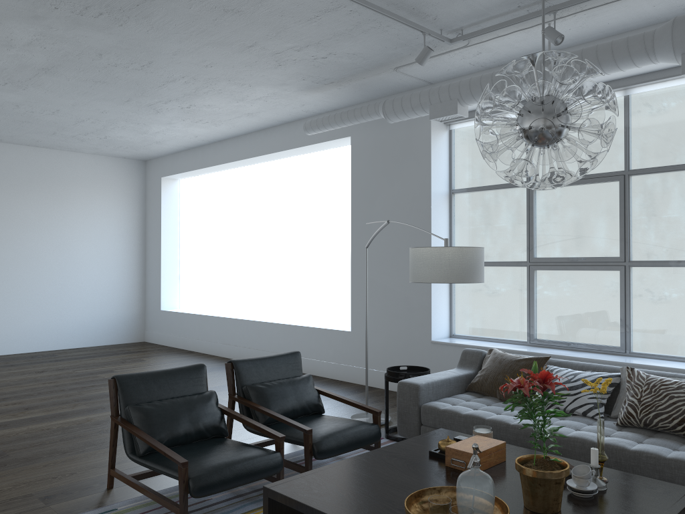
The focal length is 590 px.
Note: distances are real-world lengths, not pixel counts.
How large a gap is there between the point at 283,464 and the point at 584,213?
16.6 meters

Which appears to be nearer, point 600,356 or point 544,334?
point 600,356

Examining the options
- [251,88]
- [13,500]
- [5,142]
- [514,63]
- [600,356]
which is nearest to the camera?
[514,63]

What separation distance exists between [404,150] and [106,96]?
3.33 metres

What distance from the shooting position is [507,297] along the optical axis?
16.6 m

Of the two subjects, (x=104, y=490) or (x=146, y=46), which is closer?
(x=104, y=490)

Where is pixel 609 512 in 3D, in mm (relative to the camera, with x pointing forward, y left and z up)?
(2310, -1040, -994)

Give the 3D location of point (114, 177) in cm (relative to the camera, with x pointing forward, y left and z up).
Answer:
(1022, 394, 138)

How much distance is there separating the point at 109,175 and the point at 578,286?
1338cm

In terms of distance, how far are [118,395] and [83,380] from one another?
389 centimetres

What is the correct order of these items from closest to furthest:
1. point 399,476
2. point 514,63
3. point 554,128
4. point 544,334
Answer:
point 554,128 → point 514,63 → point 399,476 → point 544,334

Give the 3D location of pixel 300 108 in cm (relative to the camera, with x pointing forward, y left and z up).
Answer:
(706, 50, 176)

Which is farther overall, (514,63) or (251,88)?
(251,88)

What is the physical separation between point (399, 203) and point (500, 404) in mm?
2851

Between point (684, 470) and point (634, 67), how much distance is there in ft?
8.75

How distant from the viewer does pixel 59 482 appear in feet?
12.2

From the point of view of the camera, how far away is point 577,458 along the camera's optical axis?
10.9 ft

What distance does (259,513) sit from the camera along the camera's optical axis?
3234 millimetres

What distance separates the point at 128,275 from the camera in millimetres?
10389

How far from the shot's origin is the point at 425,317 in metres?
6.15

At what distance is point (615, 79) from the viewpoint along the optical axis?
197 inches

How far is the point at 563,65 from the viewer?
2200mm

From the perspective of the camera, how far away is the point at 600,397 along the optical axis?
3.80 meters
